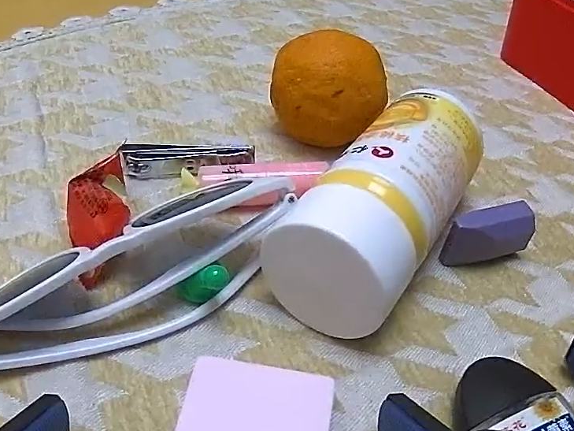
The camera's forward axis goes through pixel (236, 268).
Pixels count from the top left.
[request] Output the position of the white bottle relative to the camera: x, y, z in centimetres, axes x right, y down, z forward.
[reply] (4.5, -1.5, 17.1)
